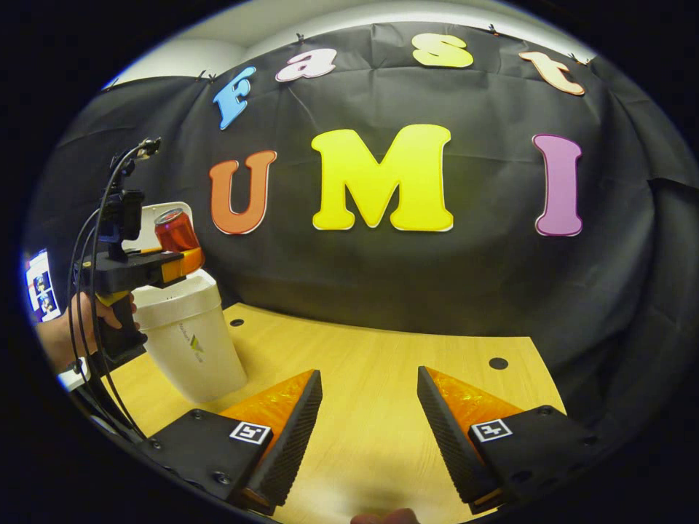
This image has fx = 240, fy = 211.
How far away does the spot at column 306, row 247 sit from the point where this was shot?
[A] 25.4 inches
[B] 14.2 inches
[A]
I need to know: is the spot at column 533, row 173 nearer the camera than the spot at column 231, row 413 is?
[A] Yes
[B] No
[B]
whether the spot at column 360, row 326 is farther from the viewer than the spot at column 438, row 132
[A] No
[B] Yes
[B]
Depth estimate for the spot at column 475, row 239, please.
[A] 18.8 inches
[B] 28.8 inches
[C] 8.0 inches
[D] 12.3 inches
[A]
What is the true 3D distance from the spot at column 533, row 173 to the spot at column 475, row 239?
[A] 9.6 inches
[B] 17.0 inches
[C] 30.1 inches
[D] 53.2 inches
[A]
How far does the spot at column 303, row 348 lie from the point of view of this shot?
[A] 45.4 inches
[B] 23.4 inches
[B]
